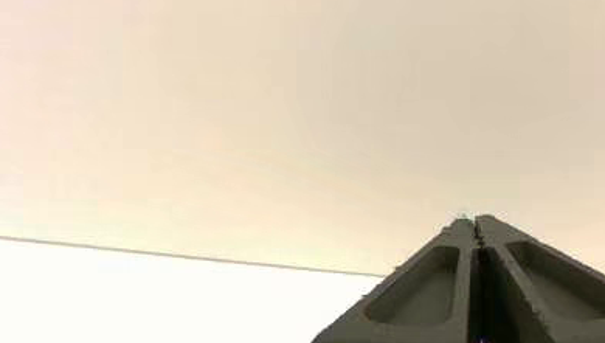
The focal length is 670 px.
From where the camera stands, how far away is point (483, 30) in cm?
69.4

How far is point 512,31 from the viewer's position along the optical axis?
2.280 ft

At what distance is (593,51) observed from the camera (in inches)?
27.88

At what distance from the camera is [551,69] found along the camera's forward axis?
2.350 ft

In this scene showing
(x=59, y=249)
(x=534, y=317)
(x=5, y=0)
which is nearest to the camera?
(x=534, y=317)

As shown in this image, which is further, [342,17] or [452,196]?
[452,196]

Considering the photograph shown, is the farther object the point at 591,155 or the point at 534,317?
the point at 591,155

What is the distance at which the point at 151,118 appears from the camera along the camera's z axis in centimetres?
73.4

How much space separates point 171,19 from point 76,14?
0.086 meters

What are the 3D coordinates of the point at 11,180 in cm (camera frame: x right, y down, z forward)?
(-29.3, 0.8, 76.1)

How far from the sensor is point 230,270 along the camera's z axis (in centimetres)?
79.7

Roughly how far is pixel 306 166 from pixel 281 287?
14.0 cm

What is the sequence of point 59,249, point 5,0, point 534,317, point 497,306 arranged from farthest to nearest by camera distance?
point 59,249
point 5,0
point 497,306
point 534,317

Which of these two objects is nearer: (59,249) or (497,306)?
(497,306)

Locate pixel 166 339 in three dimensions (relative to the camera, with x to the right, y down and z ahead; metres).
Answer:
(-0.124, 0.159, 0.686)

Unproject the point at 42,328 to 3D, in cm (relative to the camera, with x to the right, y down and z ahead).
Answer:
(-23.0, 14.1, 67.5)

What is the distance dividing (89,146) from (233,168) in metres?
0.146

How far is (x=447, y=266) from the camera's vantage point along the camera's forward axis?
0.108 metres

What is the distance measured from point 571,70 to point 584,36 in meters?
0.042

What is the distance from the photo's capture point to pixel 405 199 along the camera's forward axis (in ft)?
2.593

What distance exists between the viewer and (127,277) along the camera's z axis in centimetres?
75.8

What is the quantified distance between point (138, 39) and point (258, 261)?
28.9 cm

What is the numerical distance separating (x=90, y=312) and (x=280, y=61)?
0.305m
